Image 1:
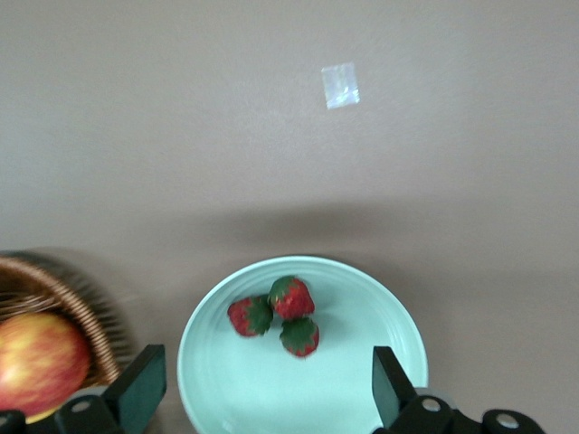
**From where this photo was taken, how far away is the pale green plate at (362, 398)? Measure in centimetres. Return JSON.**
{"estimate_cm": 29.7}

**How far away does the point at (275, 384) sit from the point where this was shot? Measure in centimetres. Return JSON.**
{"estimate_cm": 30.2}

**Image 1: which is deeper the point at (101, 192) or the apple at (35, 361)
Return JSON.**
{"estimate": "point at (101, 192)"}

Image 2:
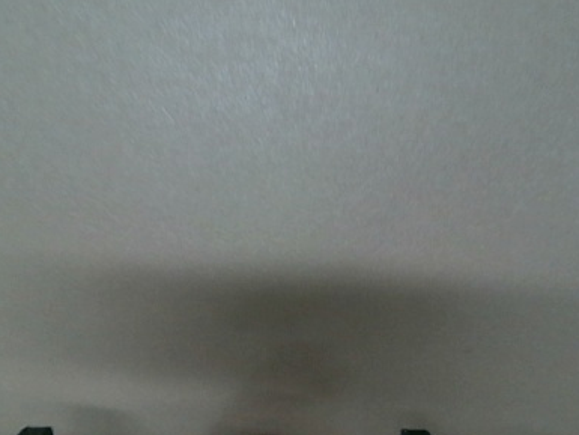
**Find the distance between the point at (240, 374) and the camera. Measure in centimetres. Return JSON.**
{"estimate_cm": 17.0}

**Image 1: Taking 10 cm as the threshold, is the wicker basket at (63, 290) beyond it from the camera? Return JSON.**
{"estimate": true}

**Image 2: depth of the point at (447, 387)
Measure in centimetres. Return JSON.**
{"estimate_cm": 17.0}

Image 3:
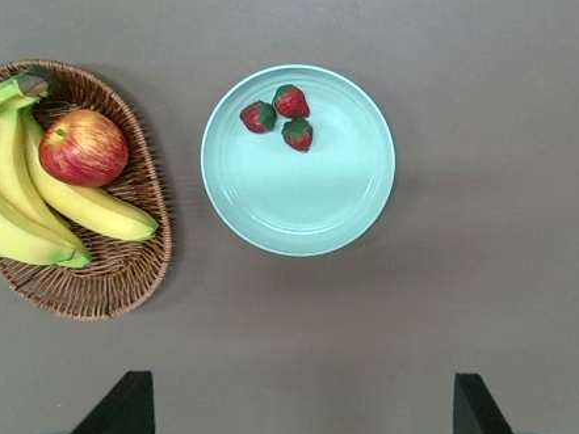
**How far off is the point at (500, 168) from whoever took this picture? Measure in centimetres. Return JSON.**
{"estimate_cm": 51.5}

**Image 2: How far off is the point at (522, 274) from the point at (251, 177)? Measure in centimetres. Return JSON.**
{"estimate_cm": 8.2}

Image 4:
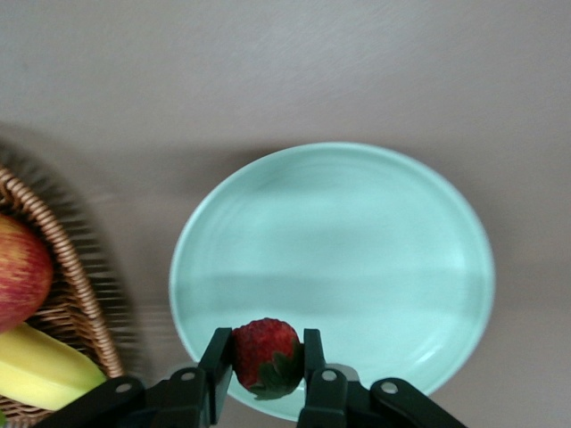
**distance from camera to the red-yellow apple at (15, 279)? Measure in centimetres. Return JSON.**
{"estimate_cm": 18.3}

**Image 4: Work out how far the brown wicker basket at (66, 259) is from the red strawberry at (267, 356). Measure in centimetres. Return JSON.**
{"estimate_cm": 13.8}

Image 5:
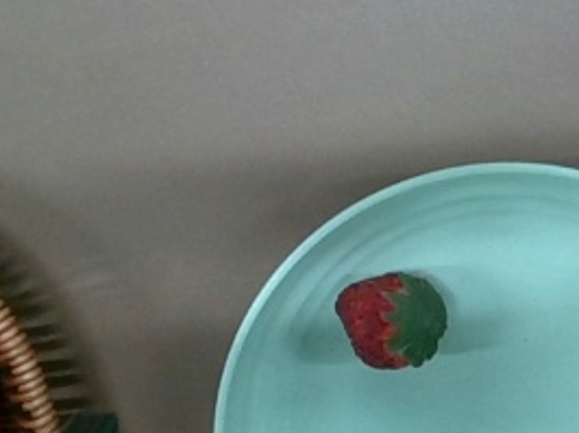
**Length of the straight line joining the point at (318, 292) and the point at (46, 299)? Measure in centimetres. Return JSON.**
{"estimate_cm": 10.3}

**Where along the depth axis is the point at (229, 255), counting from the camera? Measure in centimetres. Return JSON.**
{"estimate_cm": 31.3}

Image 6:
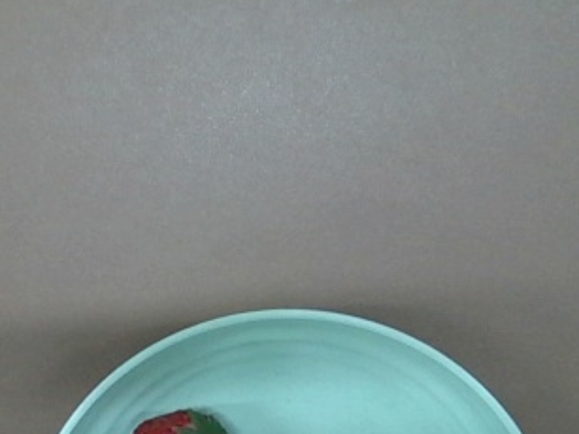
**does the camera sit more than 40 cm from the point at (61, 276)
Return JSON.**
{"estimate": false}

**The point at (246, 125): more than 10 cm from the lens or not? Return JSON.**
{"estimate": true}

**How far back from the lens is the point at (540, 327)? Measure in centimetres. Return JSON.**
{"estimate_cm": 28.7}

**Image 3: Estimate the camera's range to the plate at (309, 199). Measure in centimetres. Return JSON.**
{"estimate_cm": 54.6}

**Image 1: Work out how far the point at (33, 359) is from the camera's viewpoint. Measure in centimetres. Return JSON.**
{"estimate_cm": 24.1}

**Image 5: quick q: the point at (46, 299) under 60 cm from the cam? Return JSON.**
{"estimate": true}

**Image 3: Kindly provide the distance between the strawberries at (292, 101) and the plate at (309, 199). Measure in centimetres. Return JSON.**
{"estimate_cm": 10.9}

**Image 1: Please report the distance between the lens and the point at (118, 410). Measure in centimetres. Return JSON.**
{"estimate_cm": 11.1}

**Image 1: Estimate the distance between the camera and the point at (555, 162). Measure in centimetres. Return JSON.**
{"estimate_cm": 26.2}

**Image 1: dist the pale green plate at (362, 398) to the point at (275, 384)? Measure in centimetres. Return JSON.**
{"estimate_cm": 7.5}

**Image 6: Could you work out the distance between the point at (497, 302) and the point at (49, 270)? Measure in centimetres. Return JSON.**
{"estimate_cm": 17.2}

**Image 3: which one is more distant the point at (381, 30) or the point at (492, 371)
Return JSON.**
{"estimate": "point at (492, 371)"}

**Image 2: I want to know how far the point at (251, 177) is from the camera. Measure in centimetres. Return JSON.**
{"estimate_cm": 16.7}

